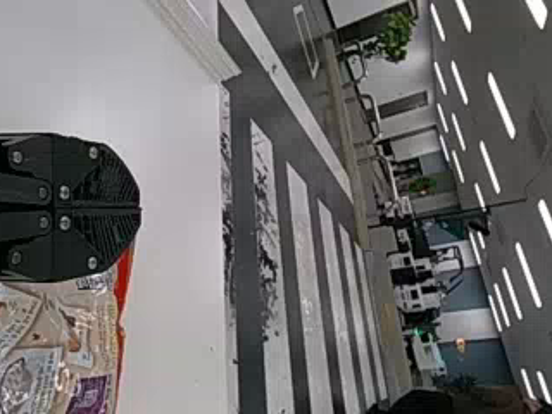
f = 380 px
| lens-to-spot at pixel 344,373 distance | 3.69 m. |
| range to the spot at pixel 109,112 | 0.37 m. |
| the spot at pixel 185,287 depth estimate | 0.42 m. |
